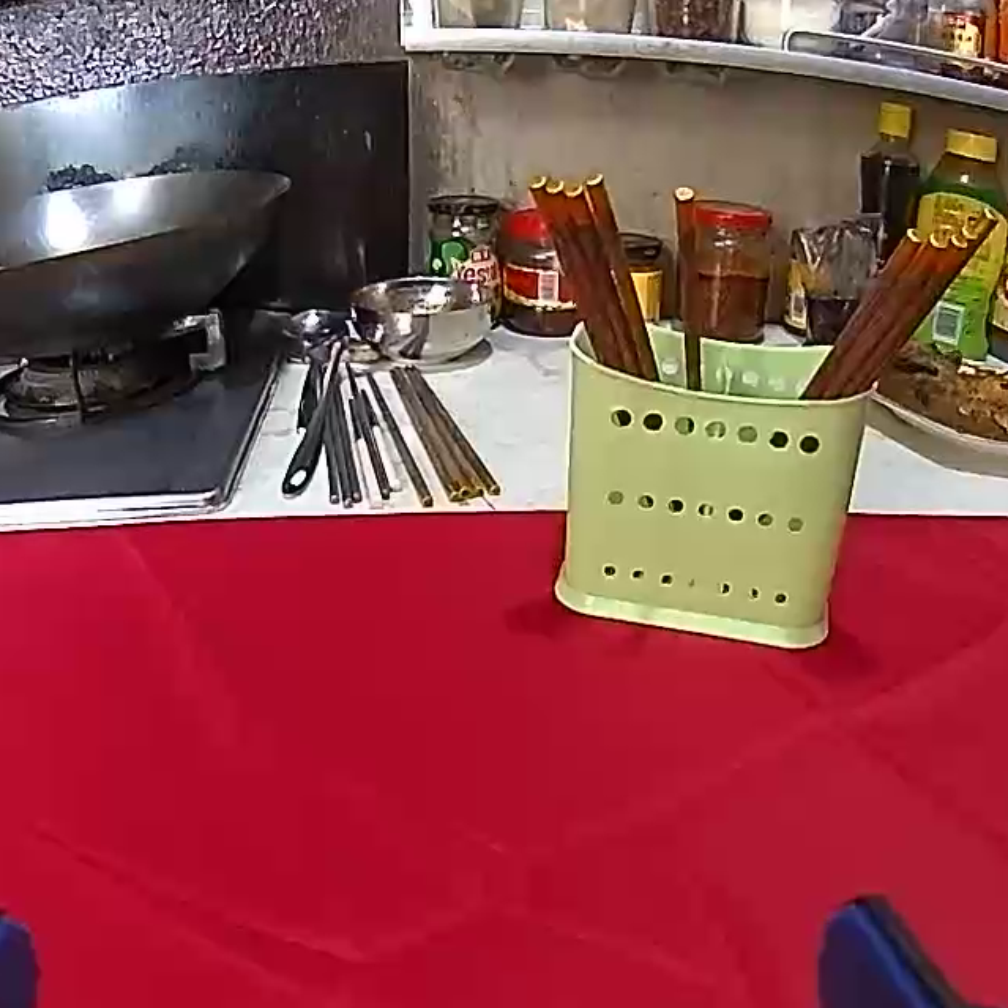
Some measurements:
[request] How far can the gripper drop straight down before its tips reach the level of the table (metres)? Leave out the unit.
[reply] 0.170
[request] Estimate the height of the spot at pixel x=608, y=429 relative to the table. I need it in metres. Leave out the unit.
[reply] 0.099
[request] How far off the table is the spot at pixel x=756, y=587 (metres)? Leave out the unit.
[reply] 0.029
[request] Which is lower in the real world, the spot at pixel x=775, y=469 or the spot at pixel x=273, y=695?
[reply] spot at pixel x=273, y=695
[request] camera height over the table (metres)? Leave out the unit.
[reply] 0.274
